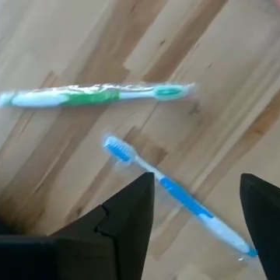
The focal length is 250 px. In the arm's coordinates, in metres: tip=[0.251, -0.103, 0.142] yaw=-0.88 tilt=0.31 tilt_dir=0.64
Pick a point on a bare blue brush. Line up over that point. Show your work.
Bare blue brush: at (175, 194)
Where the gripper would land: (181, 156)
Gap right in the picture ≈ -0.006 m
Gap up in the picture ≈ -0.038 m
Picture right, in the arm's axes = (cos(yaw), sin(yaw)) = (cos(-0.88), sin(-0.88)) = (0.637, -0.771)
Picture up, in the arm's axes = (-sin(yaw), cos(yaw)) = (0.771, 0.637)
Move = gap right × picture right + gap up × picture up = -0.006 × (0.637, -0.771) + (-0.038) × (0.771, 0.637) = (-0.033, -0.020) m
Target = tip + move = (0.251, -0.103) + (-0.033, -0.020) = (0.218, -0.123) m
Length of the move = √((-0.033)² + (-0.020)²) = 0.039 m
Lined up to begin with (within 0.02 m)? 0.039 ≥ 0.02, so no
